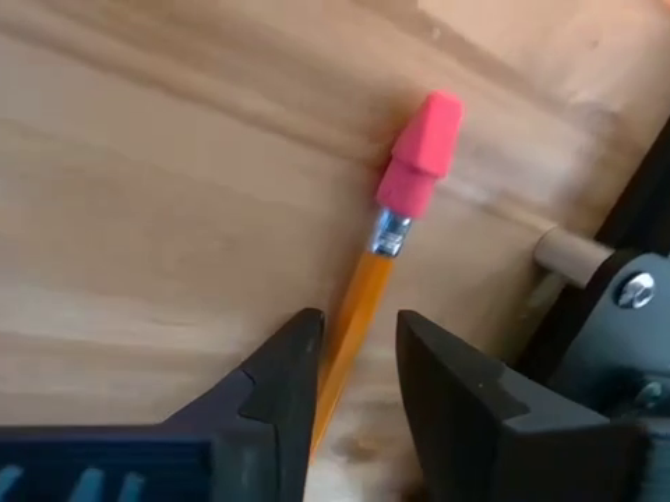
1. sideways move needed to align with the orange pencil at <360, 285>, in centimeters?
0.1 cm left
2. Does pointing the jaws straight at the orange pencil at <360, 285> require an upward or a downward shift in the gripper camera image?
Up
